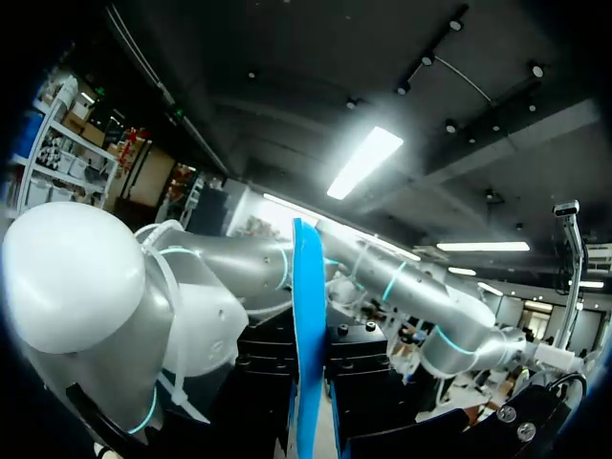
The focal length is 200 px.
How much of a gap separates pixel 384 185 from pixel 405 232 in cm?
237.2

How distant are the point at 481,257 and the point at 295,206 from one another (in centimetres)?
550.2

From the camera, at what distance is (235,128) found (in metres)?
3.562

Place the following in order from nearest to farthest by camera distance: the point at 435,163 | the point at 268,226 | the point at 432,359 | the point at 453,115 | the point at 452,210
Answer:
1. the point at 432,359
2. the point at 453,115
3. the point at 435,163
4. the point at 452,210
5. the point at 268,226

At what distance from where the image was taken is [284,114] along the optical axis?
2.710 m

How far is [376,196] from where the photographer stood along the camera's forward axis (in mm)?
4089

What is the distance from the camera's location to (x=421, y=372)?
1.461 m

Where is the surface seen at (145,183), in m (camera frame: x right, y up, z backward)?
(-3.541, 1.124, -3.153)

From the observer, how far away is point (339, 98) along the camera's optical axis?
6.775ft

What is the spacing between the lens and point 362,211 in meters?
5.062

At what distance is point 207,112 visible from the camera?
2899 mm

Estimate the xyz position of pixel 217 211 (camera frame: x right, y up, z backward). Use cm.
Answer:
(-87.6, 22.2, -174.7)

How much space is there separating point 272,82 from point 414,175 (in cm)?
250.3

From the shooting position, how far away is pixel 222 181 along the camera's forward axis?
5414mm

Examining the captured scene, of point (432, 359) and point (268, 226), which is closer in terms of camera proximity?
point (432, 359)

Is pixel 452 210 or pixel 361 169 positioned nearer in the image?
pixel 361 169

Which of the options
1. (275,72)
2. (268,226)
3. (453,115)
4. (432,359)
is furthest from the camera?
(268,226)

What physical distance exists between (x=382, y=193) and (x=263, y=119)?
269.0cm

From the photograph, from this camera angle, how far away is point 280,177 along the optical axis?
5270 mm

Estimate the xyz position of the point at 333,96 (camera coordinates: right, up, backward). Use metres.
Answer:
(0.273, 1.730, -2.074)

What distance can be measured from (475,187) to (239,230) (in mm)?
5588

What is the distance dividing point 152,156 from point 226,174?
244.4 centimetres

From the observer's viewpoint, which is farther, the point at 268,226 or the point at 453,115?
the point at 268,226
